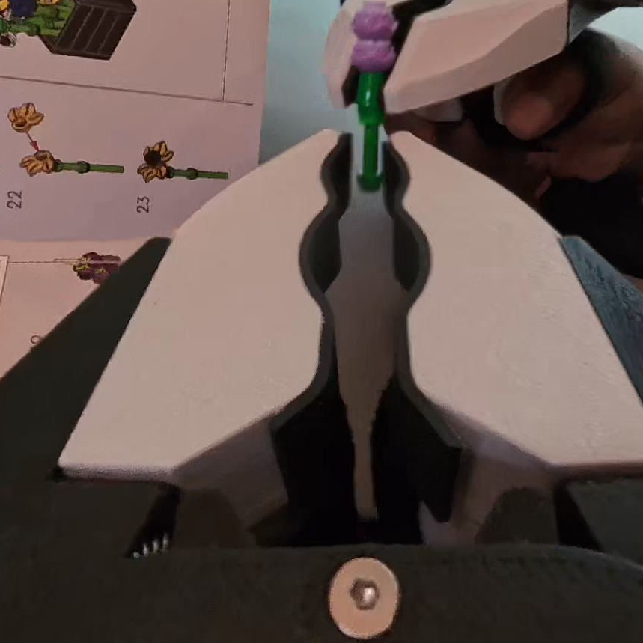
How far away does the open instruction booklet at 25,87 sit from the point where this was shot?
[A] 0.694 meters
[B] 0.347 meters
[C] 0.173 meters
[C] 0.173 meters
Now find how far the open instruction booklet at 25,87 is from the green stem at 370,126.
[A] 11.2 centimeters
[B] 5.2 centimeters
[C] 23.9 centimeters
[A] 11.2 centimeters
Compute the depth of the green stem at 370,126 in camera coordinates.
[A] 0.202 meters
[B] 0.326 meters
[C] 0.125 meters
[C] 0.125 meters
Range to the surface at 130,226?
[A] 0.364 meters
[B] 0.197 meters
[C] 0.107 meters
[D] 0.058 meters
[B] 0.197 meters
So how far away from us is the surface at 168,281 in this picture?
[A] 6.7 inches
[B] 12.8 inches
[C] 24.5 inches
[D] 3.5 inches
[D] 3.5 inches
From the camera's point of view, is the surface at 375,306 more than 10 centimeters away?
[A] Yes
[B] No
[A] Yes
